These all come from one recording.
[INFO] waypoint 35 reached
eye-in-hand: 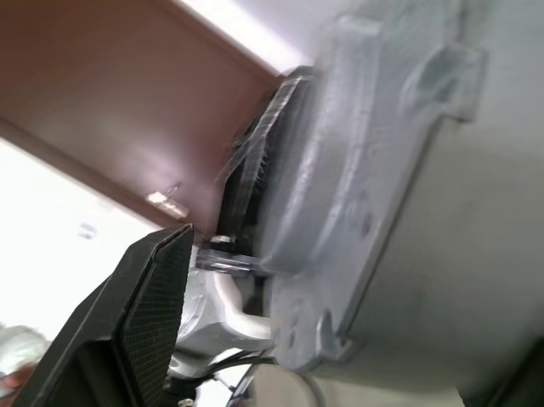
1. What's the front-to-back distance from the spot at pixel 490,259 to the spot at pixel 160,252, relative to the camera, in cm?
about 2.1cm
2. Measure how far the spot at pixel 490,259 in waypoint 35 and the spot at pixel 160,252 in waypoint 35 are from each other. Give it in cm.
about 6.8cm
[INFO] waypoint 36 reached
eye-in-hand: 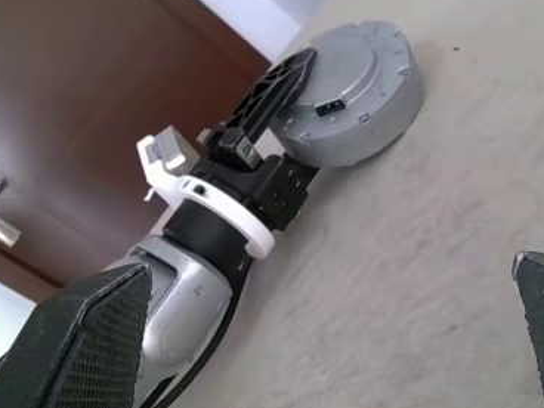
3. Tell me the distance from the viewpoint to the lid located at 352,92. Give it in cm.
about 32.9cm
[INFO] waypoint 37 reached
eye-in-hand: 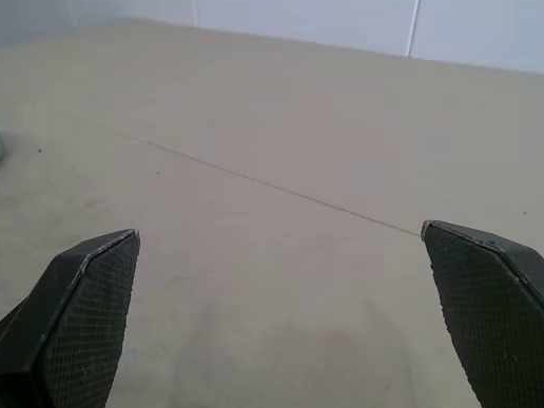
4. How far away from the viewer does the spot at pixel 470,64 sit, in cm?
about 48.7cm
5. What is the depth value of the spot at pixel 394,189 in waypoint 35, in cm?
about 6.4cm
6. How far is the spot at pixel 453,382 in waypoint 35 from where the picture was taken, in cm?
about 6.7cm
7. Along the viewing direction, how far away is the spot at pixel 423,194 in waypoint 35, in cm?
about 6.3cm
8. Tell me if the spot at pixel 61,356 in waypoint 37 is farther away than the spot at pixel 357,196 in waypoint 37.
no
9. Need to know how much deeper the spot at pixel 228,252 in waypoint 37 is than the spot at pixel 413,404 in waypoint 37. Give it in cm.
about 7.5cm
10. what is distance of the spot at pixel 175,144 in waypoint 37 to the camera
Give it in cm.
about 34.4cm
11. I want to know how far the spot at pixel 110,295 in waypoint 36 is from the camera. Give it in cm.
about 8.4cm
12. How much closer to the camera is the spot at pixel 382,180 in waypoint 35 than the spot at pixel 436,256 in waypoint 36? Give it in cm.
18.8cm
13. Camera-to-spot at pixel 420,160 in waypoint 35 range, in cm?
about 6.2cm
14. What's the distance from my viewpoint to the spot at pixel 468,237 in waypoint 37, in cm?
about 8.8cm
